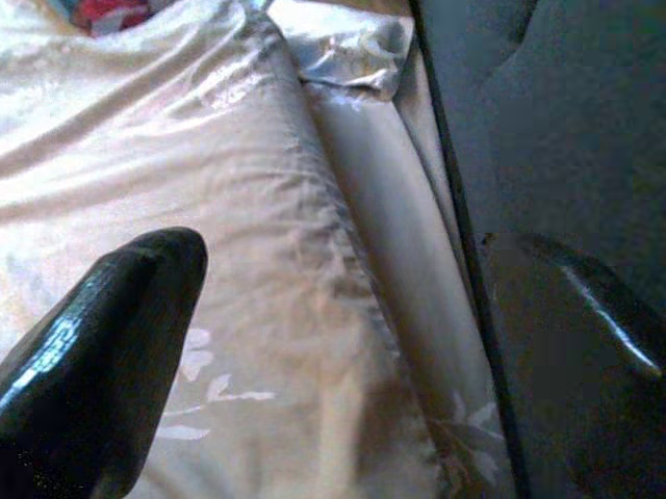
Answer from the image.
Is the spot at 428,322 located more distant from the camera compared to the spot at 266,332? Reply YES or NO. YES
Tell me how far into the scene the spot at 165,54 sits, measured from the camera. (in m) Number only. 0.409
Need the farther of the spot at 600,200 and the spot at 242,56 from the camera. spot at 242,56
How much distance separates the camera from the spot at 483,211? (in m) Number only. 0.368
What distance is the spot at 225,393 from the camera at? (in m) Number only. 0.209
how far the spot at 428,322 from the spot at 600,200
(in m) Number only. 0.196
